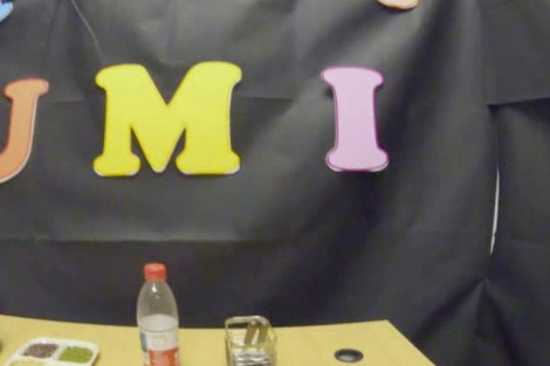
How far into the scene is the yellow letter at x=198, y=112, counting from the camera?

It's about 0.861 m away.

